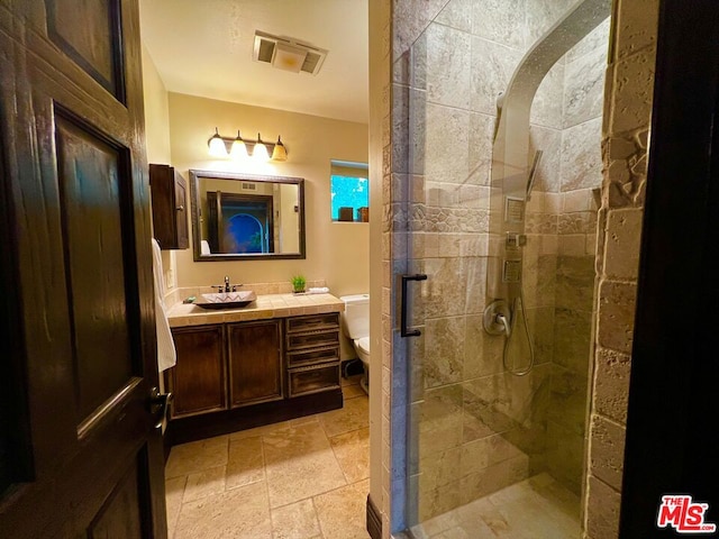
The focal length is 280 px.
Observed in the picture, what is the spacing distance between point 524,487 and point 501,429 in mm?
348

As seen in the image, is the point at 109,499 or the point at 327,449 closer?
the point at 109,499

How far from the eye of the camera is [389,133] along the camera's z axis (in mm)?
1126

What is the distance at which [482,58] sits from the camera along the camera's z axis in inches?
49.9

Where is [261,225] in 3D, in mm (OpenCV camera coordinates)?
(-926, -418, 2668)

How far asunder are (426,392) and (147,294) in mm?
1139

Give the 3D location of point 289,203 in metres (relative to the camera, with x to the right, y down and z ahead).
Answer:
(-0.68, -0.63, 2.73)

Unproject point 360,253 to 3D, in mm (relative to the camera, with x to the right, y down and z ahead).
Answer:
(6, -174, 3027)

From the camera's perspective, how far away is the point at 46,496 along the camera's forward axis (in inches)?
17.8

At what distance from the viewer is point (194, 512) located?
1487 mm

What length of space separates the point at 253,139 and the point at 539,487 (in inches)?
125

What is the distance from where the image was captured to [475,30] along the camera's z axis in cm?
124

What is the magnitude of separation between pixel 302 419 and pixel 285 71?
105 inches

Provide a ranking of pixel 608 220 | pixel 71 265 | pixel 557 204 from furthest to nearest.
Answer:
pixel 557 204, pixel 71 265, pixel 608 220

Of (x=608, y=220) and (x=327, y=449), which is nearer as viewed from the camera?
(x=608, y=220)

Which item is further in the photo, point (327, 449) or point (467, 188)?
point (327, 449)

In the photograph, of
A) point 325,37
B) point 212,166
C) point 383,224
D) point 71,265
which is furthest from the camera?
point 212,166

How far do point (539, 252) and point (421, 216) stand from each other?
0.74 m

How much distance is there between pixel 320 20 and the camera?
162 cm

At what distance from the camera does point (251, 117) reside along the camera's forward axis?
2.53 m

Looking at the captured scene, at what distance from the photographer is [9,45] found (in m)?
0.41

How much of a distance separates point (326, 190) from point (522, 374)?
2.26 m

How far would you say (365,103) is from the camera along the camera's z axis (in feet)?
8.39
